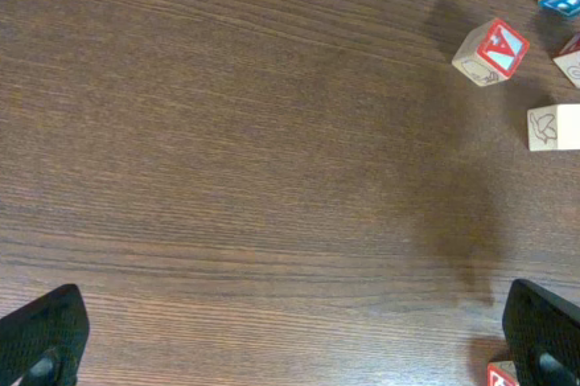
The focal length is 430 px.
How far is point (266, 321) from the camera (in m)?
0.275
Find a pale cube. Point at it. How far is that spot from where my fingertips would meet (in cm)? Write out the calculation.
Where the fingertips would meet: at (294, 307), depth ≈ 9.5 cm
Pale cube: at (563, 123), depth ≈ 28.5 cm
Ahead = object depth - fingertip depth = 28.5 - 9.5 = 19.0 cm
Right of the fingertips ≈ 17.8 cm
Down from the fingertips ≈ -5.5 cm
Distance = √(ahead² + right² + down²) = √(19.0² + 17.8² + (-5.5)²) = 26.6 cm
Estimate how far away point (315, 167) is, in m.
0.285
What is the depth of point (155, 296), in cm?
26.3
